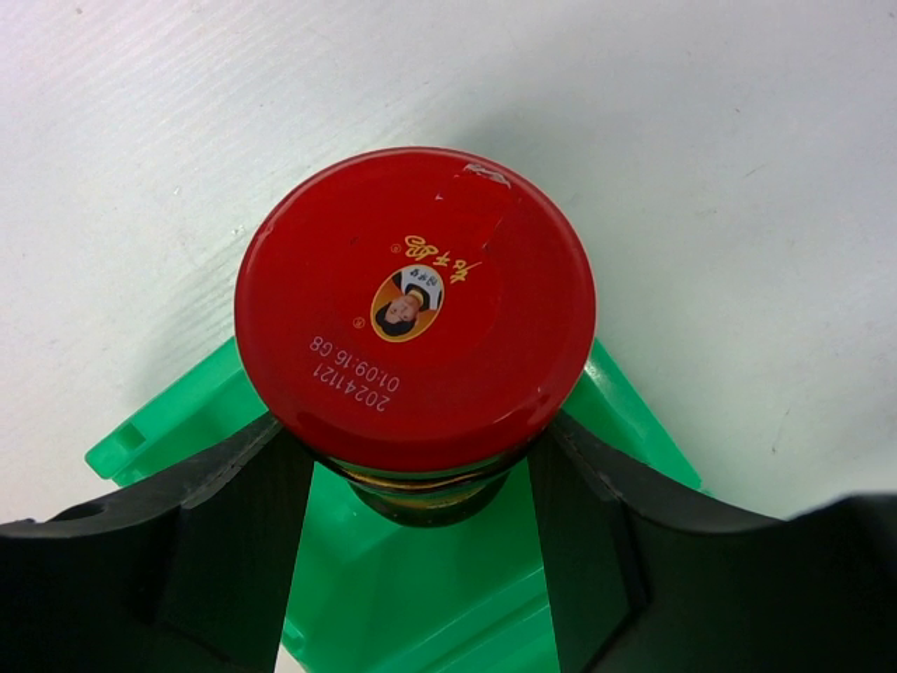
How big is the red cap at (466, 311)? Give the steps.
Physical size ≈ 6.5 cm
Endpoints: (236, 311), (594, 311)
Size in the image = 594 − 236 = 358 px
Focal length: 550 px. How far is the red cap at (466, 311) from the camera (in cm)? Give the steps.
Depth = focal length × physical size / size in the image = 550 × 6.5 / 358 = 10.0 cm
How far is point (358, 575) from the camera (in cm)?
23.5
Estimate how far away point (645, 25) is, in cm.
19.4
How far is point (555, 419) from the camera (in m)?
0.123
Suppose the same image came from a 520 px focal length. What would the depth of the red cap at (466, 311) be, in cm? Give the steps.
Depth = focal length × physical size / size in the image = 520 × 6.5 / 358 = 9.4 cm
